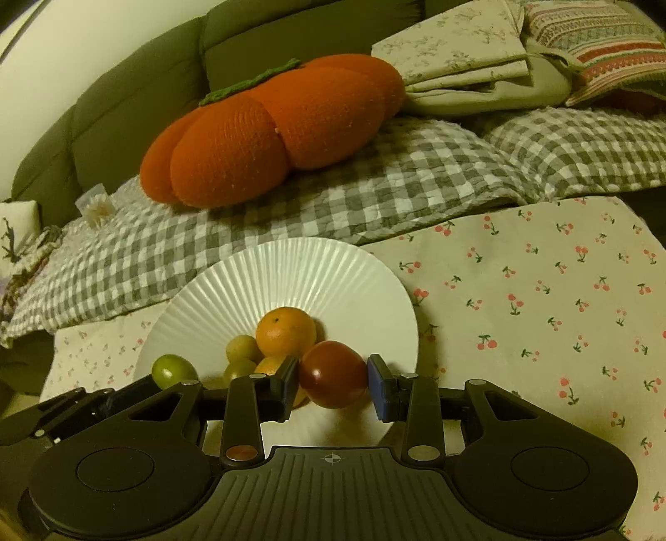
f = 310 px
1. What is the Euclidean distance between the cherry-print cloth @ column 541, row 291 and the red tomato @ column 333, row 377?
Best guess: 17.2 cm.
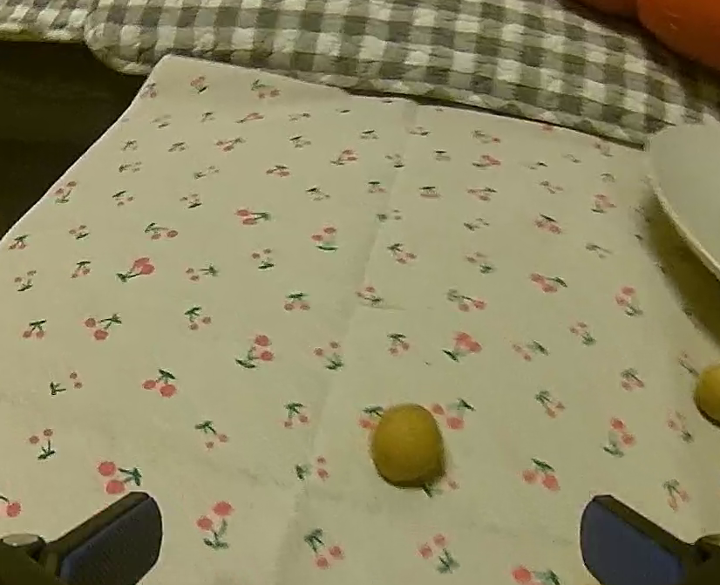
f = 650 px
2. What is the Euclidean distance between the lone yellow-green fruit @ column 407, row 444 and the spot at column 225, row 185?
Best guess: 18.8 cm.
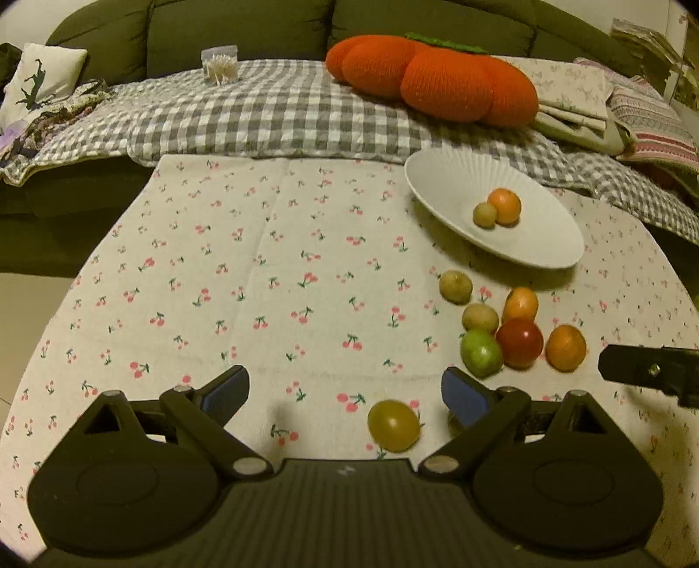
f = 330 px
3. What is the Euclidean distance between the grey checked blanket @ column 271, row 114 and the yellow-green fruit @ column 394, row 425?
Best guess: 39.3 cm.
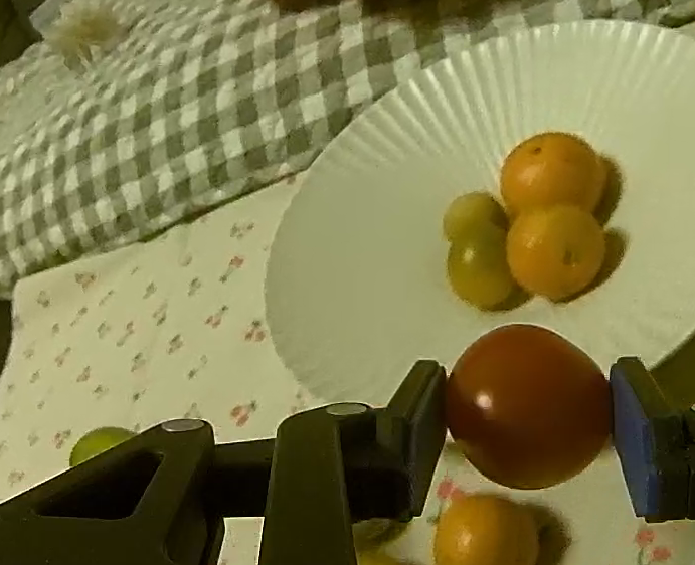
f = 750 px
4. What is the Euclidean distance between the dark red tomato @ column 529, row 404 and the spot at column 557, row 416?
Best guess: 0.5 cm.
